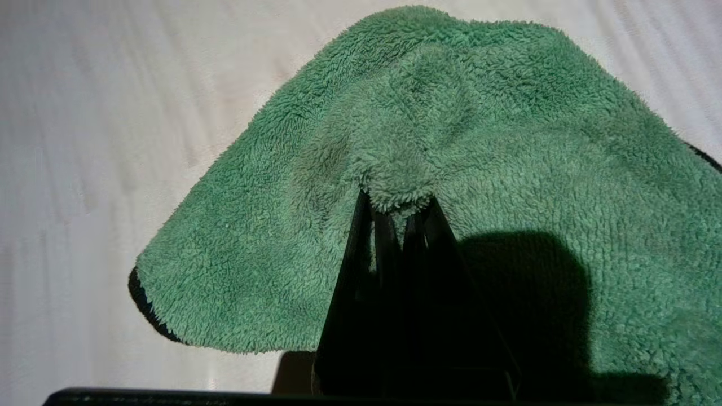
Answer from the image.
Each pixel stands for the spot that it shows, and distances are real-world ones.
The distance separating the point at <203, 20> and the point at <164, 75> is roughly three centimetres.
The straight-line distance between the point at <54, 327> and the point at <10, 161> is seven centimetres.
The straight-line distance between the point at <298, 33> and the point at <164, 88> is six centimetres.
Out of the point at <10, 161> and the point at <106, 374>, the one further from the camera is the point at <10, 161>.
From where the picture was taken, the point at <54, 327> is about fourteen centimetres away.
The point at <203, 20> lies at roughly fifteen centimetres from the camera.
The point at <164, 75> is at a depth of fifteen centimetres.
